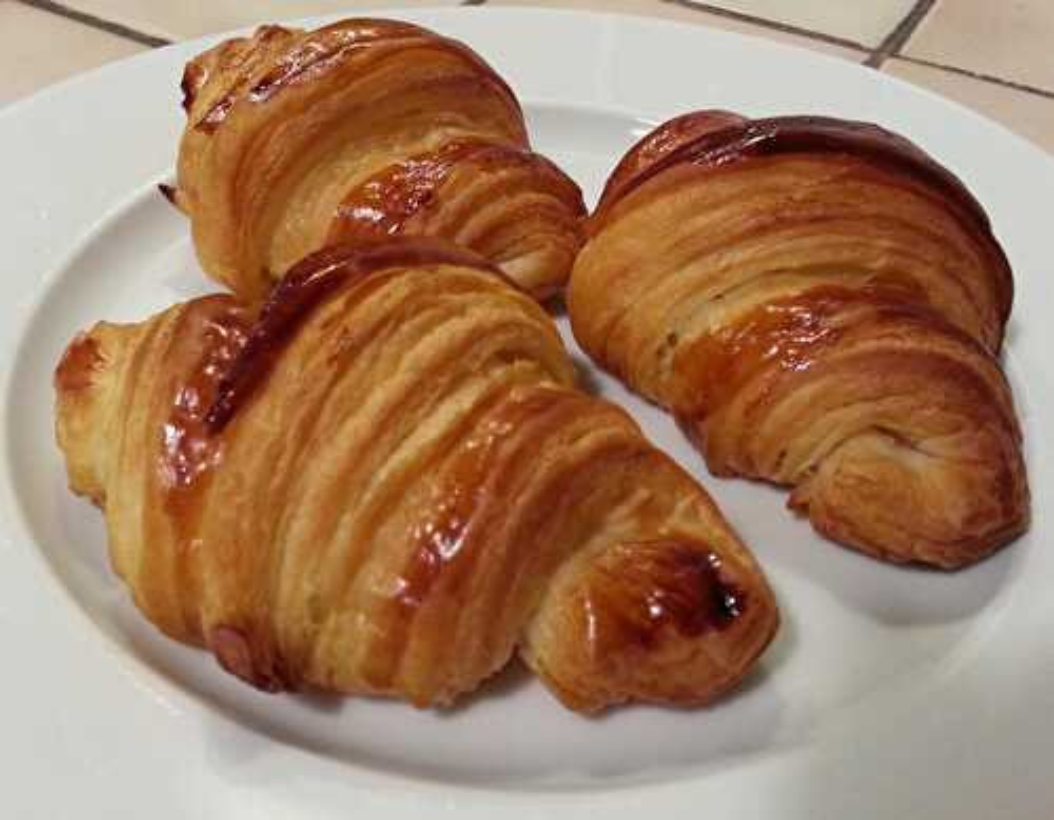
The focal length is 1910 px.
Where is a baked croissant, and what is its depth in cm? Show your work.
Pixel: (403, 492)
Edges: (55, 378), (776, 618)
Size in pixels = sqrt((776 - 55)^2 + (618 - 378)^2) = 760 px
Real size ≈ 13.0 cm
Distance = focal length * real size / size in pixels = 1910 * 13.0 / 760 = 32.7 cm
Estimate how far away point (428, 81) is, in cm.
40.2
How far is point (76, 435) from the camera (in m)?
0.350
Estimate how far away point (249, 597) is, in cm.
32.3
